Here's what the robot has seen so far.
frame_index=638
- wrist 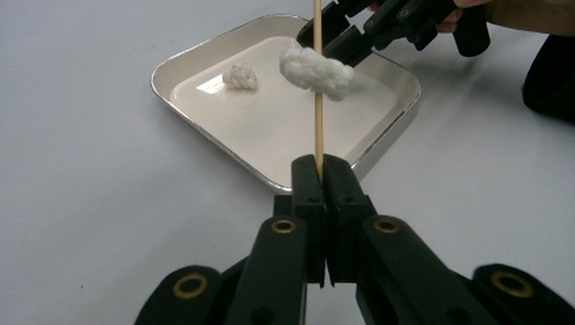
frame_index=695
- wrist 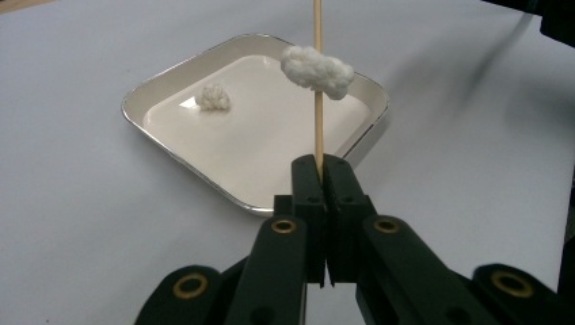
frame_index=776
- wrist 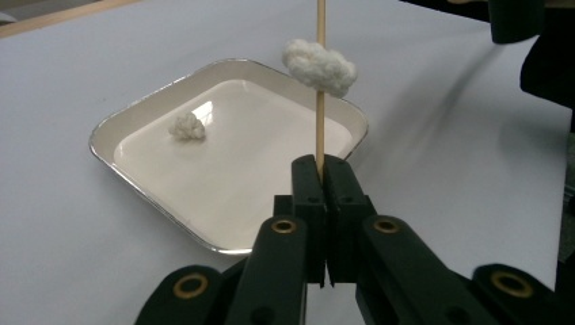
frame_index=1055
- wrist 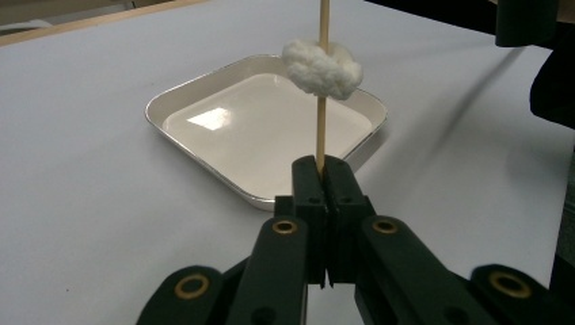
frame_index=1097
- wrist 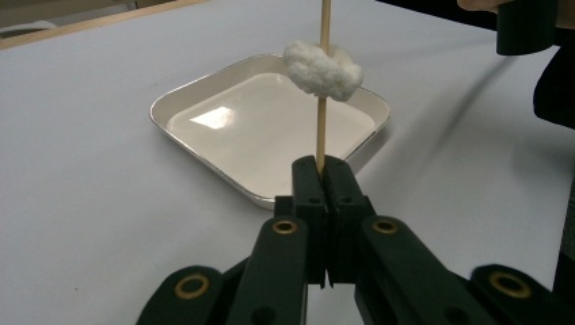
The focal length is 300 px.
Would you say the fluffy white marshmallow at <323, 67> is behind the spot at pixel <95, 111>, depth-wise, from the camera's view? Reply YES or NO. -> NO
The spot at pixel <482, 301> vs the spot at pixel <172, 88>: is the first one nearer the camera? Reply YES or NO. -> YES
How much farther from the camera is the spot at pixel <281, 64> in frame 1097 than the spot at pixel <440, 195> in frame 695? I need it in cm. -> 11.2 cm
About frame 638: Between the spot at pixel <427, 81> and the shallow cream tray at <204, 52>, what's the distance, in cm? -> ~18.5 cm
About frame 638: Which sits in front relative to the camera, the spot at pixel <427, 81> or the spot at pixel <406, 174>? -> the spot at pixel <406, 174>
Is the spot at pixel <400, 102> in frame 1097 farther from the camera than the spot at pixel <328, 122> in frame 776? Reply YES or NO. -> YES
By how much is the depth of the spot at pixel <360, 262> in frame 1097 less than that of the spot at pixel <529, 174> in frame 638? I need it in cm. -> 11.9 cm
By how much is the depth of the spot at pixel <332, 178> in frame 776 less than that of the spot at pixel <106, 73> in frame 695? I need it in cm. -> 16.0 cm
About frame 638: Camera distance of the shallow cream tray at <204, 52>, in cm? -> ~22.4 cm
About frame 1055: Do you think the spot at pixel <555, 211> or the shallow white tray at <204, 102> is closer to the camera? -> the spot at pixel <555, 211>
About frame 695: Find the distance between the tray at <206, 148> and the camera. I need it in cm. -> ~19.8 cm
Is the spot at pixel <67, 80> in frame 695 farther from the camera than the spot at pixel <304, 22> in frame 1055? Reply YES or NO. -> NO
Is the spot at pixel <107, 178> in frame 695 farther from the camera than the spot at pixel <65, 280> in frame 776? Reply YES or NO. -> YES
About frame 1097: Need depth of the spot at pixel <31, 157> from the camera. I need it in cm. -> ~20.6 cm
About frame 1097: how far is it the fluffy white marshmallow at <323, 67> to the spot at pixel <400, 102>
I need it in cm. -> ~20.8 cm
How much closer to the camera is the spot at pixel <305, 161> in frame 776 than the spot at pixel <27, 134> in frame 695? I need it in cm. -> 9.8 cm
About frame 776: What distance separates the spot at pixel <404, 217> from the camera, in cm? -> ~18.1 cm
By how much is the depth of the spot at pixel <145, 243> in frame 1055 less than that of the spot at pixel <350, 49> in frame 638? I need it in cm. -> 3.8 cm
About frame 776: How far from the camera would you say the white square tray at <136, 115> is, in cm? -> ~21.5 cm
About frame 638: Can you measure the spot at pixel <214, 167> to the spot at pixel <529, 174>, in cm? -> ~20.4 cm
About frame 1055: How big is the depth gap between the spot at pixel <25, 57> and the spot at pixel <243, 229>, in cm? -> ~13.1 cm
